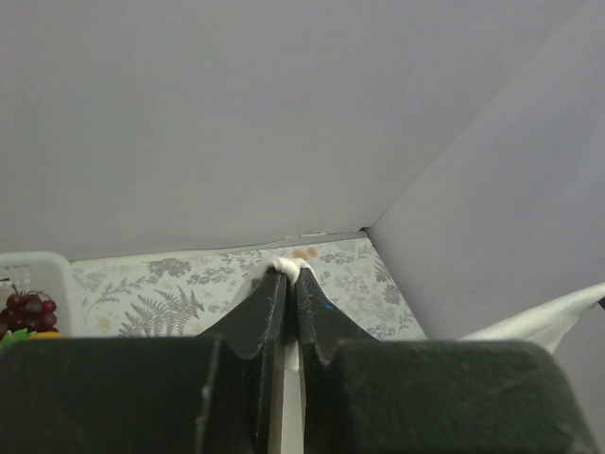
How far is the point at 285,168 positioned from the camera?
0.70 meters

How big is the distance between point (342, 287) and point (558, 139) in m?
0.53

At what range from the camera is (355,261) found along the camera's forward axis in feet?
3.14

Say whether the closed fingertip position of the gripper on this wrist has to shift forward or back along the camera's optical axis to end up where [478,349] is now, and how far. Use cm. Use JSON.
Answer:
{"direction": "back", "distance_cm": 11.6}

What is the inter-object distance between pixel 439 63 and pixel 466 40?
5.4cm

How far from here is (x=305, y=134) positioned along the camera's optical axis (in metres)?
0.64

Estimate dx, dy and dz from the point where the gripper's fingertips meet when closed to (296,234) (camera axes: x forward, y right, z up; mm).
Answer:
(778, 4, 9)

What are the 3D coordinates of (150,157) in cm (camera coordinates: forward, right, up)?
(54.2, -21.2, 10.7)

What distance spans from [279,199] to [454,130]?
1.401ft

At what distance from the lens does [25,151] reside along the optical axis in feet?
1.49

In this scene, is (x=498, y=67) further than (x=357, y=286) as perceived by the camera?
No

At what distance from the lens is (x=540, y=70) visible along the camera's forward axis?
2.312 ft

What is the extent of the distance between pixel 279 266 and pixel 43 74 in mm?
406

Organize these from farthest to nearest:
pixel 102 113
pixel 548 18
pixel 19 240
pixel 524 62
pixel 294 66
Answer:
pixel 524 62, pixel 548 18, pixel 19 240, pixel 294 66, pixel 102 113

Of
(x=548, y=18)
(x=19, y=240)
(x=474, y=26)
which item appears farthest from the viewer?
(x=548, y=18)

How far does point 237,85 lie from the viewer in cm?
50.5

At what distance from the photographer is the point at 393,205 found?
100.5 cm

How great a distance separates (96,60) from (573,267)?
2.725 ft

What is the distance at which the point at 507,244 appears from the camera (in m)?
0.78

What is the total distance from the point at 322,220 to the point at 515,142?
0.45 m

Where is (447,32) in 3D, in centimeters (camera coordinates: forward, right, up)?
(58.6, 24.4, 31.6)

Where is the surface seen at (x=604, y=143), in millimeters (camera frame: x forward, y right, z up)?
(637, 538, 151)

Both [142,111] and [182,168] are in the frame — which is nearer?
[142,111]

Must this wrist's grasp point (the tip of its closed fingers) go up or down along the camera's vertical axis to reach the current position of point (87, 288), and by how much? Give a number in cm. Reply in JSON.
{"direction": "down", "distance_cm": 8.0}

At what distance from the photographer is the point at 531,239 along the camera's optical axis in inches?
29.06

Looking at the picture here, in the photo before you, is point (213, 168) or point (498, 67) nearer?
point (213, 168)

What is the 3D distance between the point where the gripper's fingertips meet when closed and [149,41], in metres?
0.38
